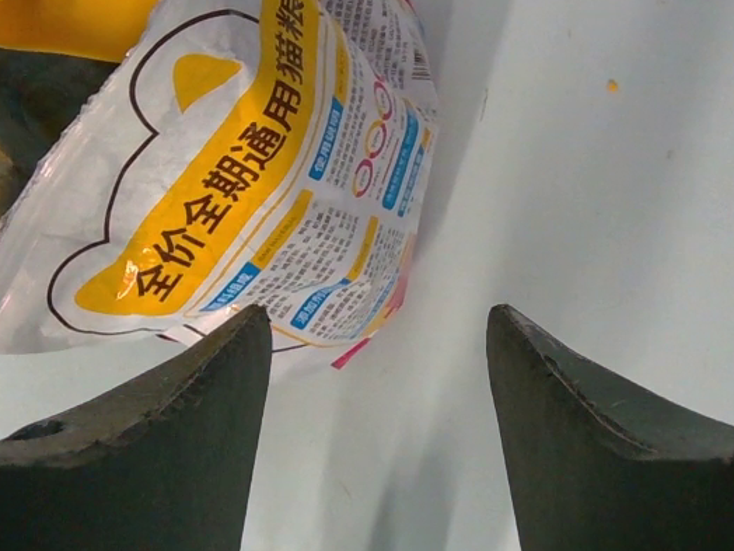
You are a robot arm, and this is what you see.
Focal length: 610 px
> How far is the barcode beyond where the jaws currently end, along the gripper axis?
20.3cm
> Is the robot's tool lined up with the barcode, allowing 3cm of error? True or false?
false
